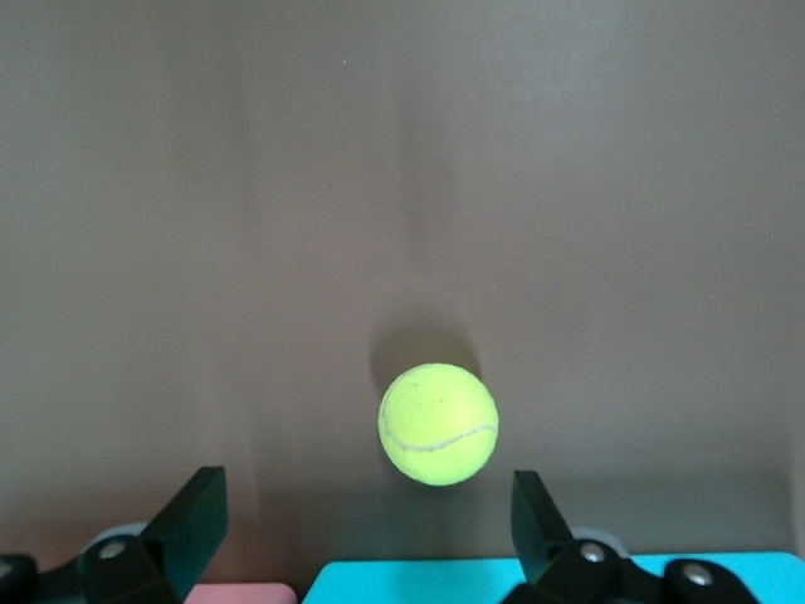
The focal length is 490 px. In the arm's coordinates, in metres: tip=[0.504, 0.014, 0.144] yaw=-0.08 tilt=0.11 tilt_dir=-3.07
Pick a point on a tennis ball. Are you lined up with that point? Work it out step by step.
Tennis ball: pixel (437, 422)
Where the gripper would land: (403, 394)
Offset right in the image ≈ 0.018 m
Offset up in the image ≈ -0.011 m
Image right, in the arm's axes = (cos(yaw), sin(yaw)) = (cos(-0.08), sin(-0.08)) = (0.997, -0.080)
Image up, in the arm's axes = (-sin(yaw), cos(yaw)) = (0.080, 0.997)
Move = offset right × image right + offset up × image up = 0.018 × (0.997, -0.080) + (-0.011) × (0.080, 0.997) = (0.017, -0.012) m
Goal = tip + move = (0.504, 0.014) + (0.017, -0.012) = (0.521, 0.002) m
Length of the move = √(0.017² + (-0.012)²) = 0.021 m
Lined up (within 0.02 m)? 0.021 ≥ 0.02, so no
